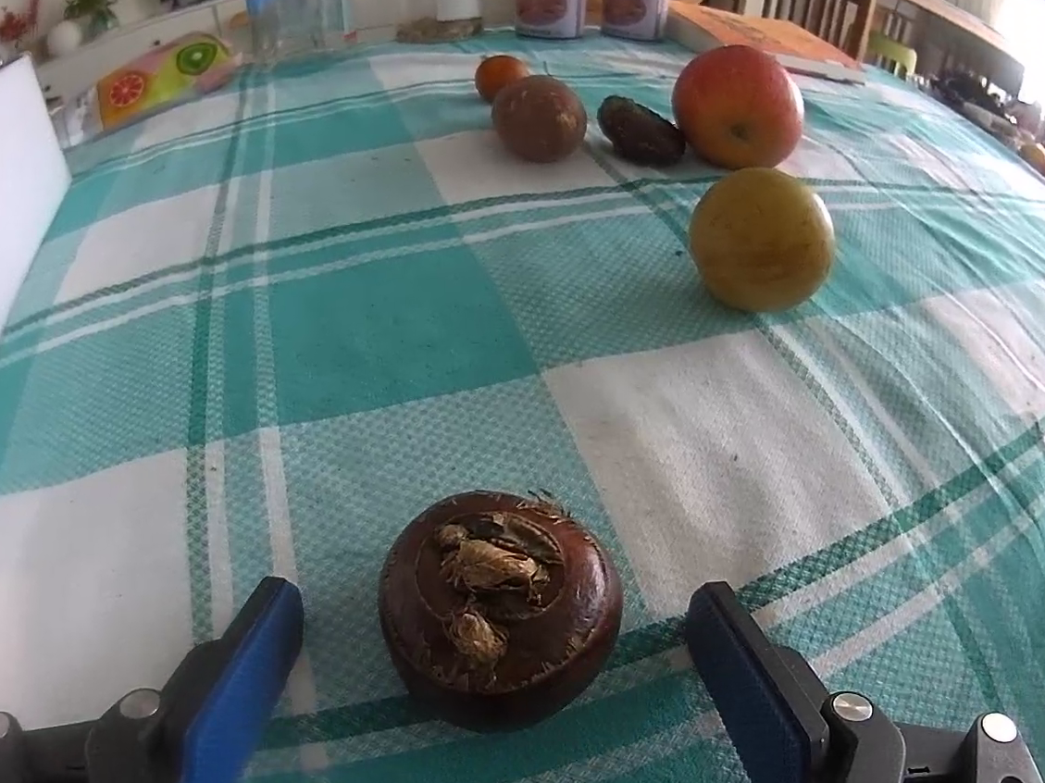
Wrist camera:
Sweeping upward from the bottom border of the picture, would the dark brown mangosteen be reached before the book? yes
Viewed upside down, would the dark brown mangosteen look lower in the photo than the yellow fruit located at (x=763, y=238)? no
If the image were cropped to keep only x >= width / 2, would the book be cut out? no
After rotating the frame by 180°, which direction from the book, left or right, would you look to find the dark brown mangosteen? right
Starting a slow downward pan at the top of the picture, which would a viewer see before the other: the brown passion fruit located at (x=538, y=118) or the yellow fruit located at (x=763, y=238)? the brown passion fruit
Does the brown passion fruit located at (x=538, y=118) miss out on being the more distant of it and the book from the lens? yes
